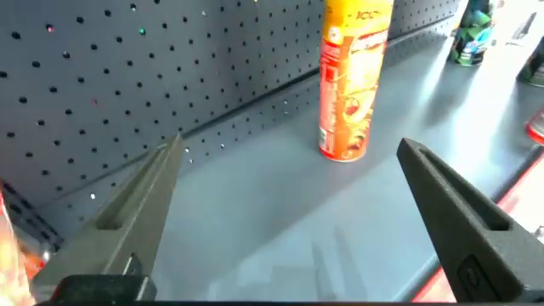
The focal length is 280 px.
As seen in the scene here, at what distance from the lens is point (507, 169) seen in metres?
0.346

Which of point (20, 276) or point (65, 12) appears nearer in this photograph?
point (20, 276)

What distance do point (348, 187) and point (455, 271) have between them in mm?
266

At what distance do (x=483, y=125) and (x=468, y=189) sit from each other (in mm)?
419

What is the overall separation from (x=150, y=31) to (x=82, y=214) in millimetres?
217

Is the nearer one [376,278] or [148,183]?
[148,183]

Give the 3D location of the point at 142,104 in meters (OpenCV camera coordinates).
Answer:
(-0.144, -0.060, 0.311)

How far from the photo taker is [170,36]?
0.298 meters

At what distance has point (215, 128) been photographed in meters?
0.384

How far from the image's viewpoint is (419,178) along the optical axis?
112 mm

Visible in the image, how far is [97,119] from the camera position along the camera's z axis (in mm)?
289

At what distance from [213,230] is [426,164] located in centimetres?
26.5

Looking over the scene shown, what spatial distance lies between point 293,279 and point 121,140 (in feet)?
0.776

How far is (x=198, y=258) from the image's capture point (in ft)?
0.985

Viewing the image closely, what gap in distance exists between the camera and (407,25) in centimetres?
56.1

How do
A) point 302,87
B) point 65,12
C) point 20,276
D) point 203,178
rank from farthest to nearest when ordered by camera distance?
point 302,87, point 203,178, point 65,12, point 20,276

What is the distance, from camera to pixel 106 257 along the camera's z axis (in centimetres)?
7.0

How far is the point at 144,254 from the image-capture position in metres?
0.089

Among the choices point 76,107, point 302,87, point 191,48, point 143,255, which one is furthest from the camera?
point 302,87

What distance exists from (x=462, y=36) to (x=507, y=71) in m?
0.124

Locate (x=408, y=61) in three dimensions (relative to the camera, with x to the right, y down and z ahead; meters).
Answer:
(0.299, -0.212, 0.610)

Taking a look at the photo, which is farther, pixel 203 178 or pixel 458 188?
pixel 203 178

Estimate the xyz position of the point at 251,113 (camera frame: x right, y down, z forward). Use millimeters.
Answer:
(-30, -66, 409)
